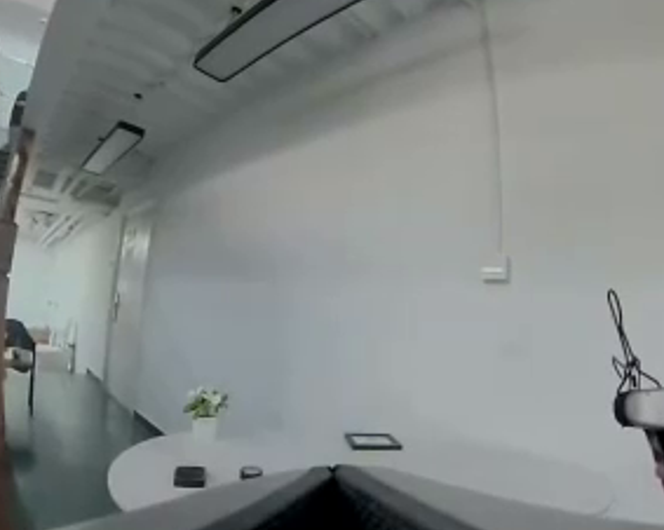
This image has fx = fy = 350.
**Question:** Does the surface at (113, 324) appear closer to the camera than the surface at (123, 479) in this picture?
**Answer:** no

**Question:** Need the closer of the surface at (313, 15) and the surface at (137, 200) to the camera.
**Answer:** the surface at (313, 15)

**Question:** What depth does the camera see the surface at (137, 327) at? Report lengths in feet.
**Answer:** 10.4 feet

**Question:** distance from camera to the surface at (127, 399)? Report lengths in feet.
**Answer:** 10.2 feet

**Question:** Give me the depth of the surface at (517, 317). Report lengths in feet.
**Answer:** 3.6 feet

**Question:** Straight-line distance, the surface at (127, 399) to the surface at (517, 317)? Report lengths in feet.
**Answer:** 11.6 feet

